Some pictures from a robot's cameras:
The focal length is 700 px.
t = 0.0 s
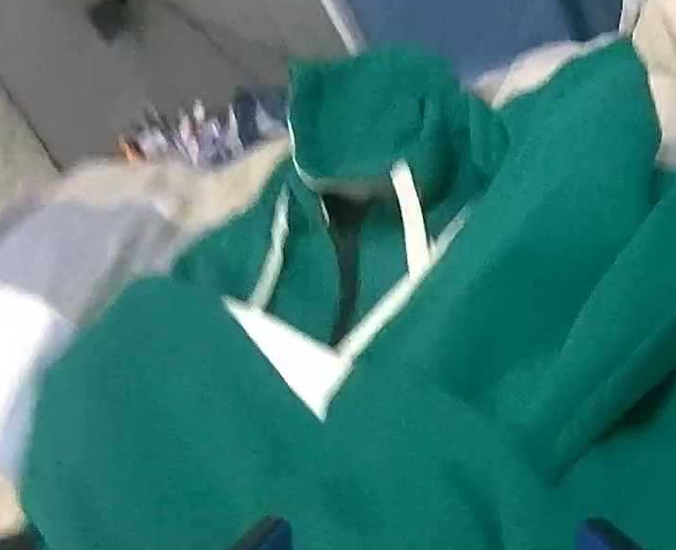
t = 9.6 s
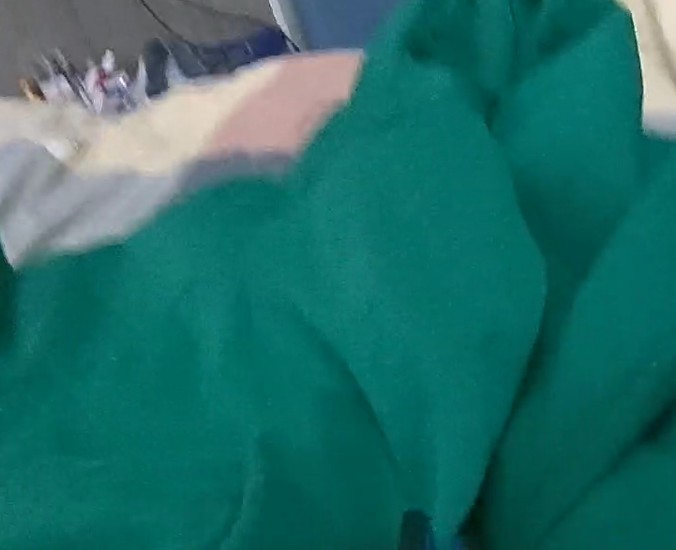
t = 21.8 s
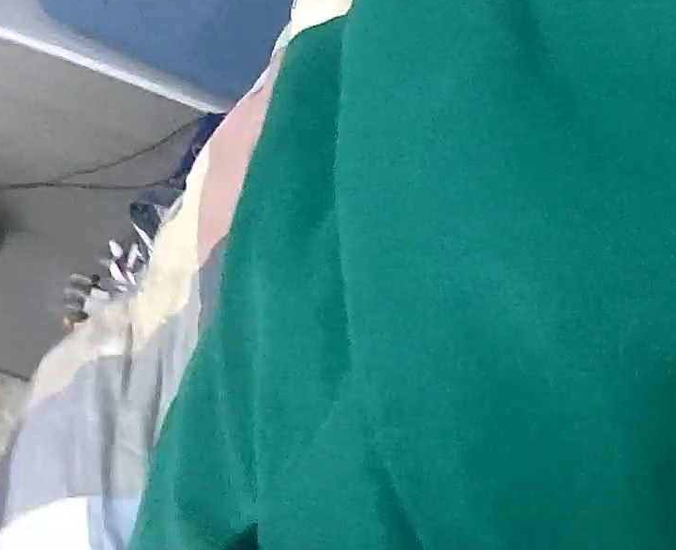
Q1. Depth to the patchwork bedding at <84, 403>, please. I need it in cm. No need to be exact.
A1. 71

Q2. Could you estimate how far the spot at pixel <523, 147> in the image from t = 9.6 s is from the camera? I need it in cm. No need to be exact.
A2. 25

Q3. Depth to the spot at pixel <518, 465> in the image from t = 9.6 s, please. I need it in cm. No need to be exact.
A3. 16

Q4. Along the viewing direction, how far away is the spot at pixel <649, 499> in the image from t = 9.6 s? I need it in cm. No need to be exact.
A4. 15

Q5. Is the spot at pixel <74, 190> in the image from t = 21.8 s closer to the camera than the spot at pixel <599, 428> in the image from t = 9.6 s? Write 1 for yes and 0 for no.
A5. 0

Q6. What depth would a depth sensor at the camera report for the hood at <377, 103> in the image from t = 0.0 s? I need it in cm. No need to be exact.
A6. 61

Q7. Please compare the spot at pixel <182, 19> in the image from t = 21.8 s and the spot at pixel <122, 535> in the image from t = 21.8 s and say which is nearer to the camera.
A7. spot at pixel <122, 535> in the image from t = 21.8 s

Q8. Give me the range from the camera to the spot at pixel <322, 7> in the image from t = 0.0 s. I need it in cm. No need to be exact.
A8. 136

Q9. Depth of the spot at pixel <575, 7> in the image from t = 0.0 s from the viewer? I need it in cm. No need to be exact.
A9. 175

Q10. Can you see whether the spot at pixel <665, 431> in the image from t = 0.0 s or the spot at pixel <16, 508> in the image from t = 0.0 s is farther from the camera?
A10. spot at pixel <16, 508> in the image from t = 0.0 s

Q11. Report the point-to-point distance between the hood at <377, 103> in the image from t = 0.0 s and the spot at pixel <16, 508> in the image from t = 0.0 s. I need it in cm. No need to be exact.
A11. 48

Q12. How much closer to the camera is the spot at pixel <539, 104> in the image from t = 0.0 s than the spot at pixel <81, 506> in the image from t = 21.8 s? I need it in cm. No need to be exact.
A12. 23

